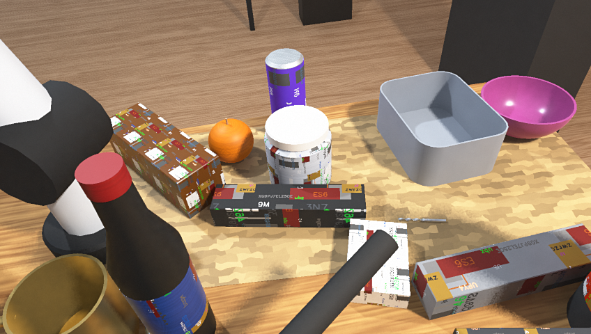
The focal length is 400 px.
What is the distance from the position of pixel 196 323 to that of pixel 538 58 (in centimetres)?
142.8

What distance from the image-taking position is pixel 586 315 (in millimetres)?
371

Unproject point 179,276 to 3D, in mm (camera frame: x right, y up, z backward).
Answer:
(-93, -88, -323)

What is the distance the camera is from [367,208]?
1.708 feet

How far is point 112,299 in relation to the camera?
1.207 feet

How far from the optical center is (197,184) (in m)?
0.51

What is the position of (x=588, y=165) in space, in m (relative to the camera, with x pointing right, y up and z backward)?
(1.114, 0.007, -1.538)

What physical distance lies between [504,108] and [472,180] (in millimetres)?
177

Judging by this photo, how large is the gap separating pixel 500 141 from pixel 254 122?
0.37 metres

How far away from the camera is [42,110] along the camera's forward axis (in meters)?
0.39

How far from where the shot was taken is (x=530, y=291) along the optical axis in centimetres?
41.5

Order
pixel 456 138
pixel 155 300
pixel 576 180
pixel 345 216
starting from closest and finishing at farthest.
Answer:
pixel 155 300, pixel 345 216, pixel 576 180, pixel 456 138

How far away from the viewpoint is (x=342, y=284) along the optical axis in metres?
0.29

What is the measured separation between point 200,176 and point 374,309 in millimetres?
257

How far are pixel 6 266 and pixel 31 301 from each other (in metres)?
0.15

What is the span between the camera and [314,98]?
198.0 centimetres

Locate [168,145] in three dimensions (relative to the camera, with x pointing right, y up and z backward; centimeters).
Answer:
(-16.8, 2.9, -53.4)

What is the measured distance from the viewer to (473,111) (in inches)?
23.09

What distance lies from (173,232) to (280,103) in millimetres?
302

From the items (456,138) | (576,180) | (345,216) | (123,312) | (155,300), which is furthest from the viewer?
(456,138)

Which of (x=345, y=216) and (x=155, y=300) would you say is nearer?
(x=155, y=300)

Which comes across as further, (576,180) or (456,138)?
(456,138)

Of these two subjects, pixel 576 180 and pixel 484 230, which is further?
pixel 576 180
